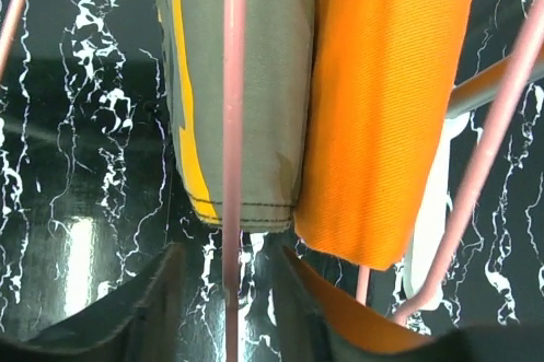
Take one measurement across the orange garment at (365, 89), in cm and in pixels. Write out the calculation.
True size ≈ 5.8 cm
Edges: (313, 81), (447, 103)
Apparent size = √((447 - 313)² + (103 - 81)²) = 136 px
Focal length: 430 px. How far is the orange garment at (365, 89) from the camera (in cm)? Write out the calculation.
Distance from the camera = focal length × true size / apparent size = 430 × 5.8 / 136 = 18.3 cm
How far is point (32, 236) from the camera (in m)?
0.420
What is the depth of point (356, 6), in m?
0.179
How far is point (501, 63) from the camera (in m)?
0.287
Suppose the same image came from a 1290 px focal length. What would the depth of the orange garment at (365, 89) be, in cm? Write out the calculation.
Distance from the camera = focal length × true size / apparent size = 1290 × 5.8 / 136 = 55.0 cm
